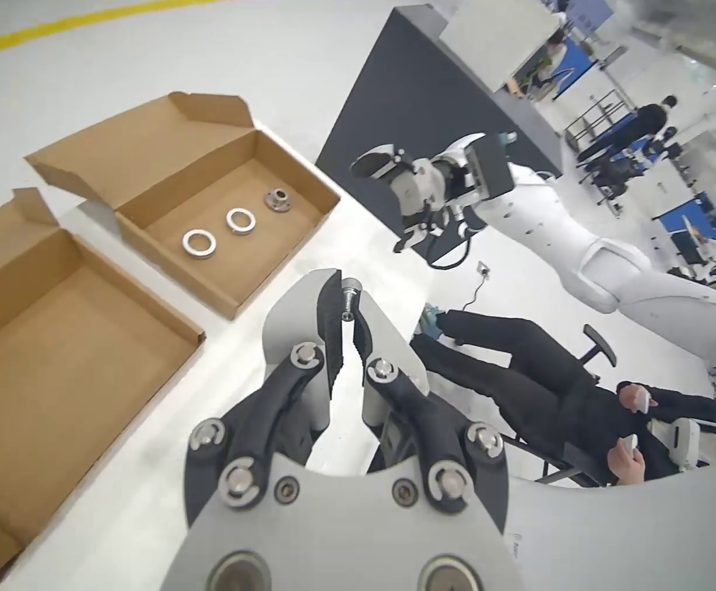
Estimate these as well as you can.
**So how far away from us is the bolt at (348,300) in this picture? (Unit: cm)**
13.4cm.

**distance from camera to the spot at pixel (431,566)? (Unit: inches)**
It's about 1.9in away.

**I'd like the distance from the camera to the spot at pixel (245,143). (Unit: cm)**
It's about 52.7cm away.

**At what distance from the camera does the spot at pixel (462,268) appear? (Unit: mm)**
2023mm.

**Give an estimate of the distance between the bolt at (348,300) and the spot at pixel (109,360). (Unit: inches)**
Roughly 15.4in.

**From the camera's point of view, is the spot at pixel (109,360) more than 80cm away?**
Nope.

